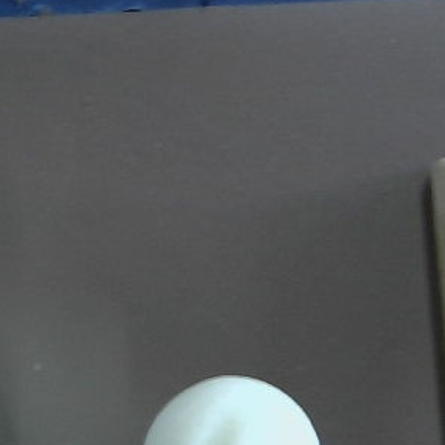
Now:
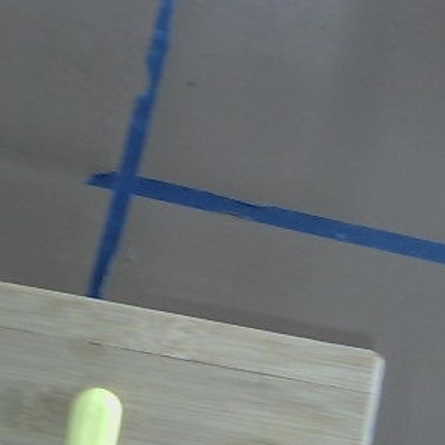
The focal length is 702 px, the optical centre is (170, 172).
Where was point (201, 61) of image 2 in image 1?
out of view
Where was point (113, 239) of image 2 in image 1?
out of view
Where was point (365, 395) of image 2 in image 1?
out of view
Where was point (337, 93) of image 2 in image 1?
out of view
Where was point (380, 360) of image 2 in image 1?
out of view
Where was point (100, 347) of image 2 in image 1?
out of view
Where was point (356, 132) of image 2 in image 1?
out of view
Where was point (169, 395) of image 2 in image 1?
out of view
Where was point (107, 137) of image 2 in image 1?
out of view
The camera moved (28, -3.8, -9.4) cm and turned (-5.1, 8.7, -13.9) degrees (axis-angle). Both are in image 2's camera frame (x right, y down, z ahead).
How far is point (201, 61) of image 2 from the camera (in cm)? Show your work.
Match in image 1: out of view, so can't triangulate
Depth by eye ≈ 36.6 cm
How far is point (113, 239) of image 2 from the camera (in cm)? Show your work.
Match in image 1: out of view, so can't triangulate
Depth by eye ≈ 36.0 cm
